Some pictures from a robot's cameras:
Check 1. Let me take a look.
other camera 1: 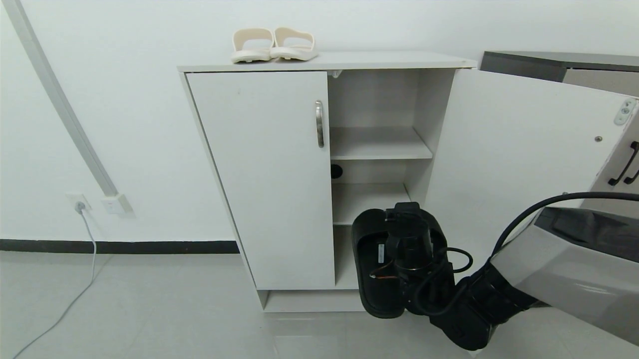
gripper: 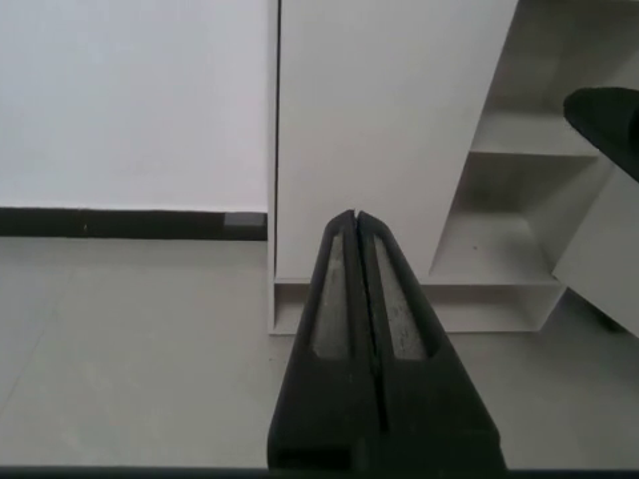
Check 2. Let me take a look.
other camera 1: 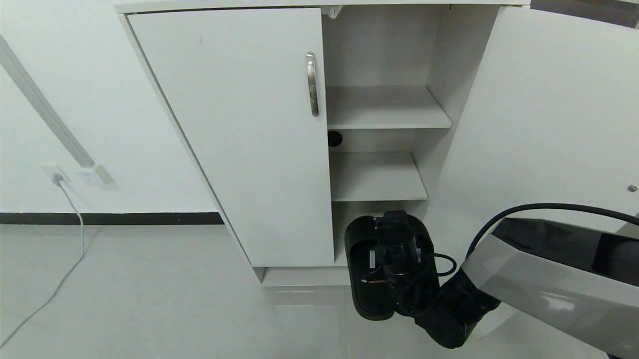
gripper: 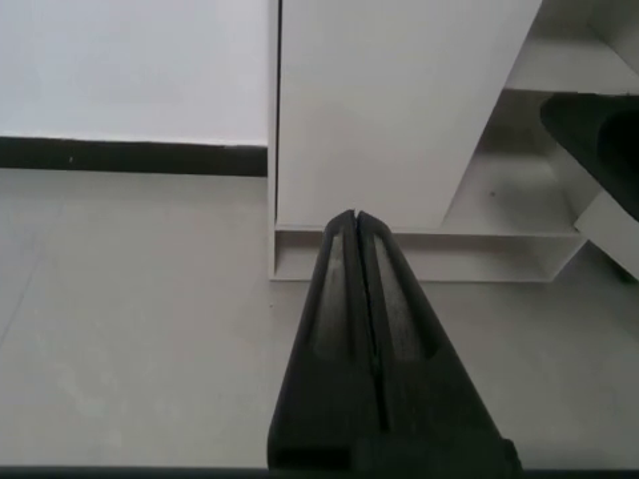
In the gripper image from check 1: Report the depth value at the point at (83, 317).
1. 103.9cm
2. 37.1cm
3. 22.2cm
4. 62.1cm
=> 4
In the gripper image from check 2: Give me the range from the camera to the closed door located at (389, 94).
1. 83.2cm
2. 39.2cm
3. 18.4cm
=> 2
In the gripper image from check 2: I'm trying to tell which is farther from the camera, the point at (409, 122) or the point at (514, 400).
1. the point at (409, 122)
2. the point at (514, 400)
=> 2
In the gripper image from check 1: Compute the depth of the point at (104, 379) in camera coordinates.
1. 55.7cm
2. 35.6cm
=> 1
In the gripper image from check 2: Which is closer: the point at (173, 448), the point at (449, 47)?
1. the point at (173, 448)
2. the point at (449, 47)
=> 2
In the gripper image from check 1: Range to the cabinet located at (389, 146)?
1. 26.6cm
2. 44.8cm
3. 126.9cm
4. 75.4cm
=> 2
